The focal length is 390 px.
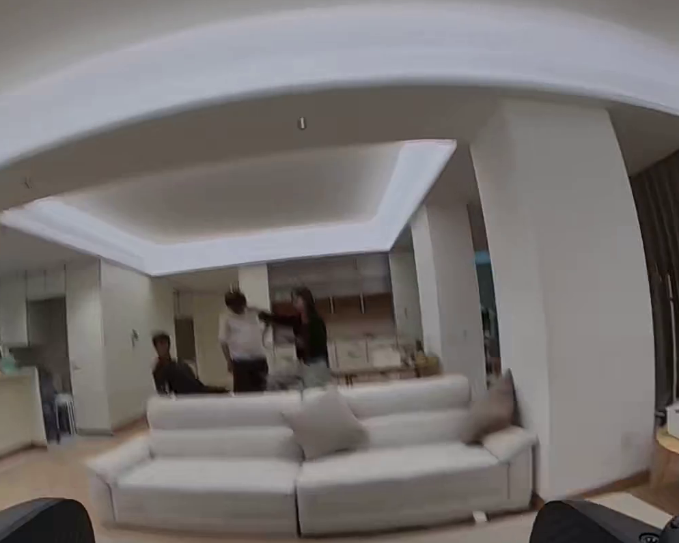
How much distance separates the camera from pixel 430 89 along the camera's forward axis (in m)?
1.937

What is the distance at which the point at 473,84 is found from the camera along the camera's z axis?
1891 millimetres

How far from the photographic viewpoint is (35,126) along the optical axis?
5.933ft

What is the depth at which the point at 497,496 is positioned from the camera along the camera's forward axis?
1747 mm

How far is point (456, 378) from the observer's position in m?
2.570

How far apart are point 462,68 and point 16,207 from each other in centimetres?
341.1

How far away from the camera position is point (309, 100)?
6.435 ft

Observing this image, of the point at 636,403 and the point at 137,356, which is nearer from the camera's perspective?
the point at 636,403

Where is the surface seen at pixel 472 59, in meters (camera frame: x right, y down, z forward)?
(0.744, -1.195, 1.906)

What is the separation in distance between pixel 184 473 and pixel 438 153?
2901 mm

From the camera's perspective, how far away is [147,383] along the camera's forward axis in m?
5.399

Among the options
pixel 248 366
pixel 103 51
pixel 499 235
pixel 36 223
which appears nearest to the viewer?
pixel 103 51

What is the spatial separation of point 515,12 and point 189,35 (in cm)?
176.5

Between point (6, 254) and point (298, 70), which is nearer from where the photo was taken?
point (298, 70)

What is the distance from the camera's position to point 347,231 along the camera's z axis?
566.3 cm

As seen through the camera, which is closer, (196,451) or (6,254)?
(196,451)

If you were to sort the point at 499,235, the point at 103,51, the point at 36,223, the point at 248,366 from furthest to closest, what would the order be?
the point at 248,366 → the point at 36,223 → the point at 499,235 → the point at 103,51

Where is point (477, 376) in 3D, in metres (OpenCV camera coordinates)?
(1.424, 1.042, 3.732)

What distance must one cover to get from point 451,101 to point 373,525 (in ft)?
7.762

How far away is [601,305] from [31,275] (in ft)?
21.204

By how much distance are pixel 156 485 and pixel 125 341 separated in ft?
12.251

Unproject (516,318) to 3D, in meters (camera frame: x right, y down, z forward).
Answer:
(1.035, 0.254, 2.111)

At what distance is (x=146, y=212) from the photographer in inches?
159.82
